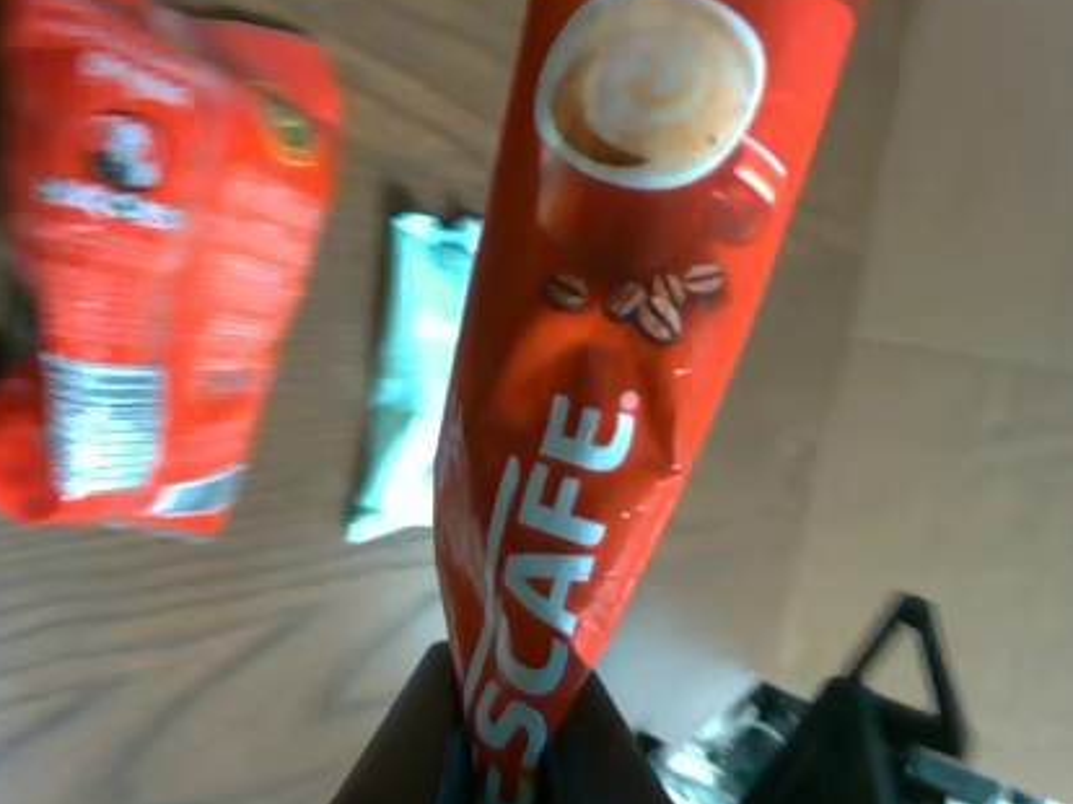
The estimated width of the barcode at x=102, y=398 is 1.0in.
